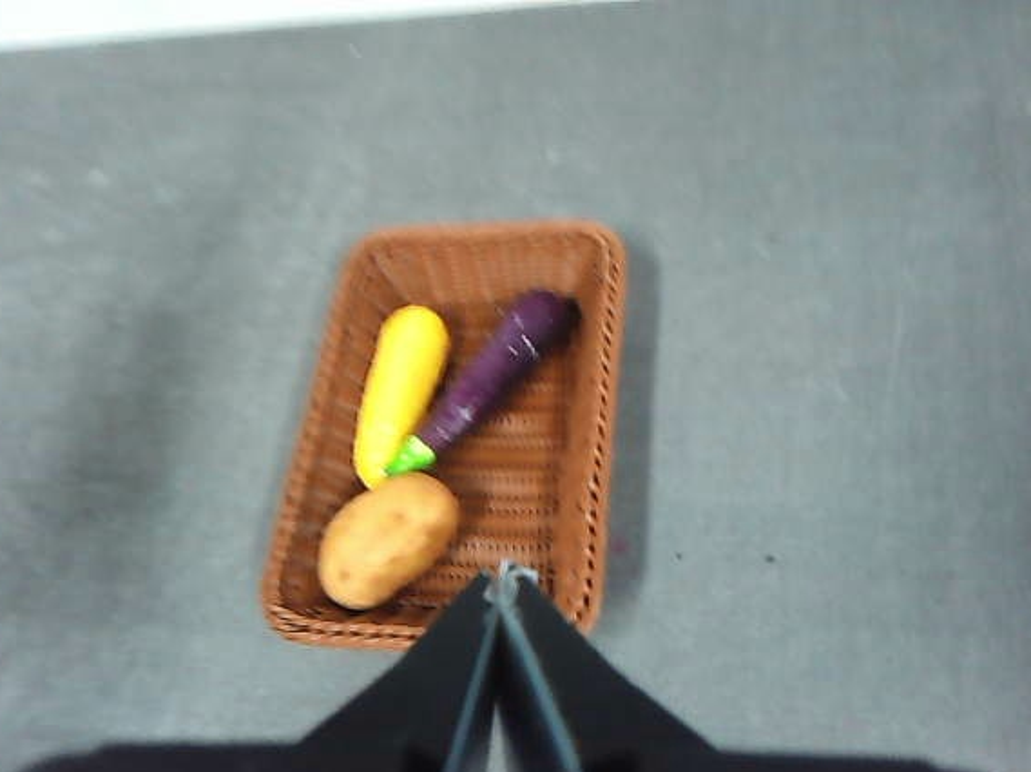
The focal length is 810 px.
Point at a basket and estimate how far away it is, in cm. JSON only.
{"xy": [528, 475], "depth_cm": 52.7}
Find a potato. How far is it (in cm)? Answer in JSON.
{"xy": [392, 533], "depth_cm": 45.6}
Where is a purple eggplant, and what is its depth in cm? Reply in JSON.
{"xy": [544, 316], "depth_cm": 53.0}
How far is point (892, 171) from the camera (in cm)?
60.3
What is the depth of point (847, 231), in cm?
58.5
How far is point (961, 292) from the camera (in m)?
0.548
